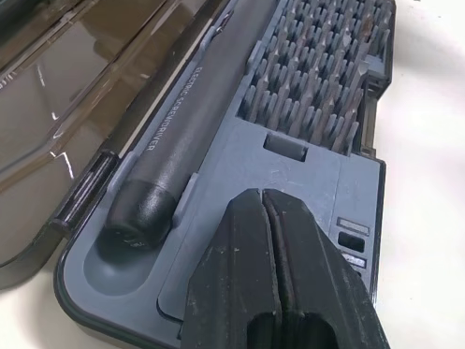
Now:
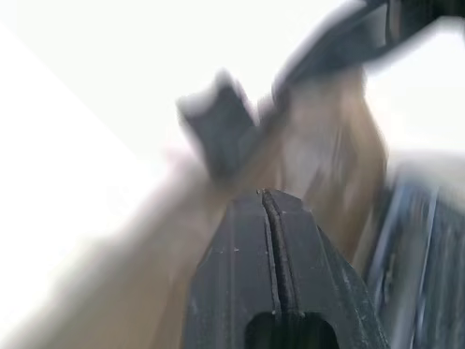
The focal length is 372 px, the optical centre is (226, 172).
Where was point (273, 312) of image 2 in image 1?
on the gripper
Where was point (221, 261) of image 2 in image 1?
on the gripper
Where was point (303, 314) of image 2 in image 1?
on the gripper
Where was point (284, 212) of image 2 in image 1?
on the gripper
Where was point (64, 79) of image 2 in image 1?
out of view
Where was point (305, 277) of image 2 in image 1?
on the gripper
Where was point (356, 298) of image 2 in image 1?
on the gripper
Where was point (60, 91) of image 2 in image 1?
out of view
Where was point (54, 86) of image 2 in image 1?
out of view
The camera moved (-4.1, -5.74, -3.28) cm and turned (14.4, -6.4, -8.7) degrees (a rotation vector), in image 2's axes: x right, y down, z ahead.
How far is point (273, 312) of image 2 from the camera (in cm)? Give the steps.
In image 1: it moves with the camera, so can't triangulate
Depth by eye ≈ 5.7 cm
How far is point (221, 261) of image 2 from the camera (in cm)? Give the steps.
In image 1: it moves with the camera, so can't triangulate
Depth by eye ≈ 6.5 cm
